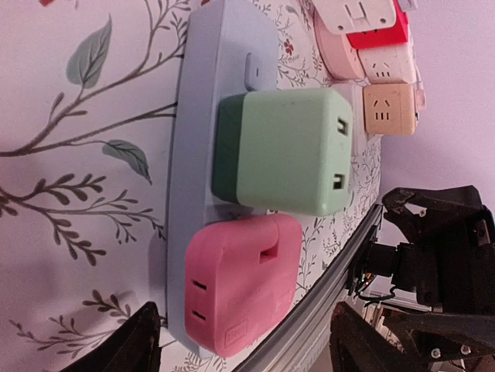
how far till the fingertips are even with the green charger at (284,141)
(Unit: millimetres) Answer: 18 mm
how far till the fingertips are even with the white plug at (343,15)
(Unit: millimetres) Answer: 163 mm
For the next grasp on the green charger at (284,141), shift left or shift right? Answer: right
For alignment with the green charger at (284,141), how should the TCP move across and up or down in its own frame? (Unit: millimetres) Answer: right 12 mm / up 64 mm
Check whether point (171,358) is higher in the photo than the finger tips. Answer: no
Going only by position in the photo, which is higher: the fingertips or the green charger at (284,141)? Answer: the green charger at (284,141)
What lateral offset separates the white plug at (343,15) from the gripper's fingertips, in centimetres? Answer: right 8.2 cm
